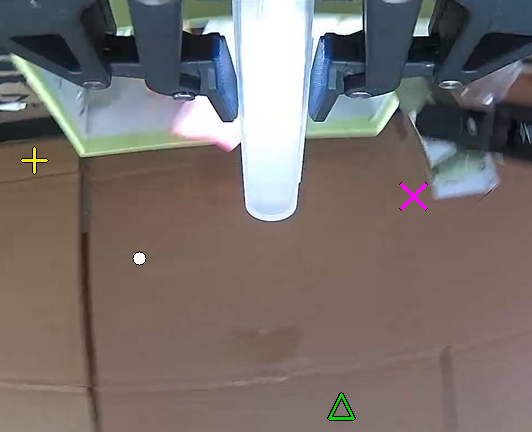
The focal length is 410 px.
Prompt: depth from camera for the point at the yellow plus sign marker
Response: 40.9 cm

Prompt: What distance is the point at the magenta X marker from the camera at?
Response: 39.6 cm

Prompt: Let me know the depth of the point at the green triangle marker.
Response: 34.5 cm

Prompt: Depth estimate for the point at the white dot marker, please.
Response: 38.5 cm

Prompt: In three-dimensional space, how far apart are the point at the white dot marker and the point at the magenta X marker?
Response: 27.6 cm

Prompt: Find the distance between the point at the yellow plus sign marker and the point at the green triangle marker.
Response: 40.9 cm

